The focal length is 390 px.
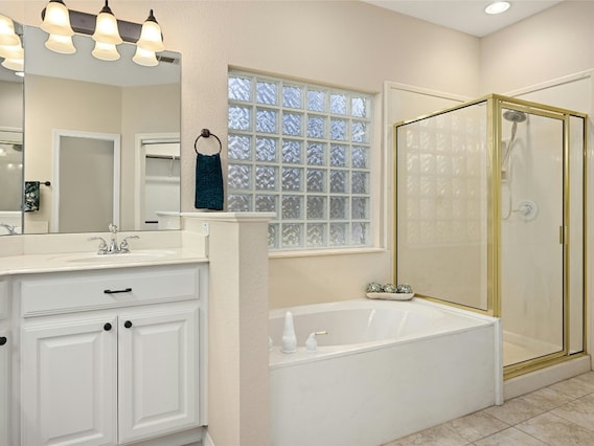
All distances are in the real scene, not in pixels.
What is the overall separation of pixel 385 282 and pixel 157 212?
174 centimetres

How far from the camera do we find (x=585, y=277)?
2780 mm

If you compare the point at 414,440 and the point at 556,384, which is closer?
the point at 414,440

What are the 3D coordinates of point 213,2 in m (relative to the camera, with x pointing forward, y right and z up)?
(2.36, -0.50, 1.33)

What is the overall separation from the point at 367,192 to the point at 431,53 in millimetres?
1272

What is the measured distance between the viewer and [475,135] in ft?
8.27

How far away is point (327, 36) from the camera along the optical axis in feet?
9.04

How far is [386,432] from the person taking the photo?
1.89 m

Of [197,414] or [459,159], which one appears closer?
[197,414]

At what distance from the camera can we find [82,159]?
210 centimetres

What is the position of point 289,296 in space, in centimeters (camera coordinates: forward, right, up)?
(261, -5, -49)

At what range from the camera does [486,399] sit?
2.24 metres

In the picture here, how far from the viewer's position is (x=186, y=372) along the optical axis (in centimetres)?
177

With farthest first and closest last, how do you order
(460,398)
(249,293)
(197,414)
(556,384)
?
(556,384)
(460,398)
(197,414)
(249,293)

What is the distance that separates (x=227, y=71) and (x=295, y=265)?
1304mm

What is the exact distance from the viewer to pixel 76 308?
1.57m

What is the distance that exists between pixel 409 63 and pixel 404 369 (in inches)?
90.6

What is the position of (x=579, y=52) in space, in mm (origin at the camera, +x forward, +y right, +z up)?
(2797, 1997, 1200)

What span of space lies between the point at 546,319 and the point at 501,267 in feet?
2.29

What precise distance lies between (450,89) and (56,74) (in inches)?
112

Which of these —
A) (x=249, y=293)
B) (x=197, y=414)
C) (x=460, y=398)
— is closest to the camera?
(x=249, y=293)

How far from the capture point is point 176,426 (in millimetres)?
1754

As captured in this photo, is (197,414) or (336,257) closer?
(197,414)
